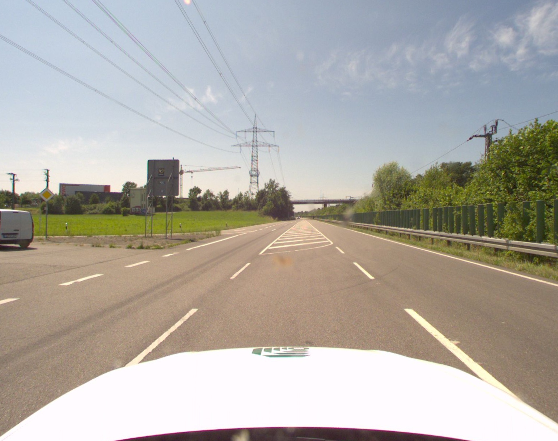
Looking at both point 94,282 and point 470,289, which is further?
point 94,282

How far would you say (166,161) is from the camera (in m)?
24.4

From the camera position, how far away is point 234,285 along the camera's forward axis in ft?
26.0

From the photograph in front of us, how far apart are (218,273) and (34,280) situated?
179 inches

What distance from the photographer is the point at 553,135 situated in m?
13.0

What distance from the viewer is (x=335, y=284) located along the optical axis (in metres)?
7.83

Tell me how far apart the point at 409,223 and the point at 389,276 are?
586 inches

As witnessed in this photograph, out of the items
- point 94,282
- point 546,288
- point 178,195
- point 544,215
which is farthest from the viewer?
point 178,195

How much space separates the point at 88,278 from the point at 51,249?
9.13 m

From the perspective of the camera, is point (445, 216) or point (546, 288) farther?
point (445, 216)

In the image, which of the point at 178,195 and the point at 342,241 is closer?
the point at 342,241

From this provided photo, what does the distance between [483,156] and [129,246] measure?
63.5ft

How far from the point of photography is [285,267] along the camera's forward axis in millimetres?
10701

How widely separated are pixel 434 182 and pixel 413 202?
222cm

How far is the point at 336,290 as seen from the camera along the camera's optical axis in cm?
724

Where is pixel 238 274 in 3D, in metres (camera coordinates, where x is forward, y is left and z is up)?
(9.58, 1.11, -1.45)

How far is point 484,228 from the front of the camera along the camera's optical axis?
44.1 ft

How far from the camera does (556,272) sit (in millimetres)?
8738

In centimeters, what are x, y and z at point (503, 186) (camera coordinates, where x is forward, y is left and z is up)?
(1551, -987, 150)

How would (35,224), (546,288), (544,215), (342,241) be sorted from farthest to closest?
(342,241) → (35,224) → (544,215) → (546,288)

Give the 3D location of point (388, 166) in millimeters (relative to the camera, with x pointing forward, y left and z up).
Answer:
(38522, -11959, 5894)

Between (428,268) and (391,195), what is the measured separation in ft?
89.4

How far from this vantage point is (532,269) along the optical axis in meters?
9.33
